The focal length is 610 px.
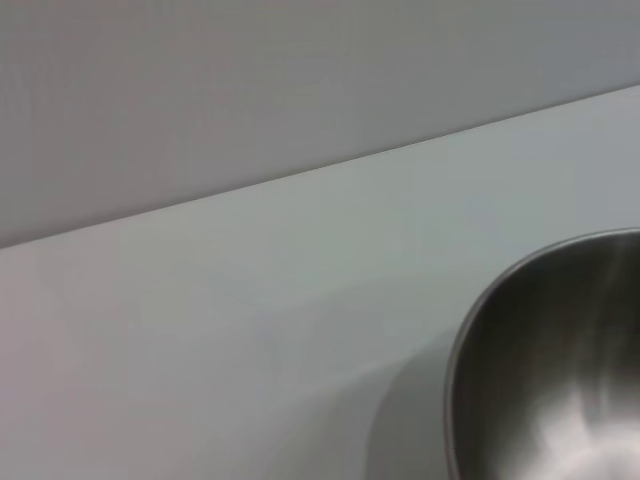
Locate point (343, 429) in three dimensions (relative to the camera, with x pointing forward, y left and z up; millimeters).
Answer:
(329, -16, -101)

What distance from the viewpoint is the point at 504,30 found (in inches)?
17.77

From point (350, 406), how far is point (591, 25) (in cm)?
35.6

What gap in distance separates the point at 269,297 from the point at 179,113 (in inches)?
5.24

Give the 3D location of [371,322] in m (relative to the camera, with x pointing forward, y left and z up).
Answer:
(0.377, -0.036, -0.050)

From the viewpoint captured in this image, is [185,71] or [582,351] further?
[185,71]

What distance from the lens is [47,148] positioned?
14.86 inches

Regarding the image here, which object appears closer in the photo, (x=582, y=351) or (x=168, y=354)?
(x=582, y=351)

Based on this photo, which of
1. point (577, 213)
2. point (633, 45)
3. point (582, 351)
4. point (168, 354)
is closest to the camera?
point (582, 351)

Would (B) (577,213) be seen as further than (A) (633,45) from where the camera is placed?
No

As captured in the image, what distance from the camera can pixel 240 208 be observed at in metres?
0.455

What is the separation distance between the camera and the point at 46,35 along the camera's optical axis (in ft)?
1.066

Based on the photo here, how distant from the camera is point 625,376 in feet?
1.018

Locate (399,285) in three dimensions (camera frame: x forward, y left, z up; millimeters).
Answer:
(396, -56, -28)

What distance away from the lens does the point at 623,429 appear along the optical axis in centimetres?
31.0

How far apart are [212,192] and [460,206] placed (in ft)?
0.609

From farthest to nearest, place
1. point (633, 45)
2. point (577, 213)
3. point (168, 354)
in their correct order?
point (633, 45) → point (577, 213) → point (168, 354)

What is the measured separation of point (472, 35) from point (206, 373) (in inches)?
11.82

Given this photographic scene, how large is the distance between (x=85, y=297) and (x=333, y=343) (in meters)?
0.165

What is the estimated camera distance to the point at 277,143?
17.70 inches

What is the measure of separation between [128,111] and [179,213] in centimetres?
9.4

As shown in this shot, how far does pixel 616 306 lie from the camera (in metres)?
0.301

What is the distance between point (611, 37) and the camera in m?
0.497
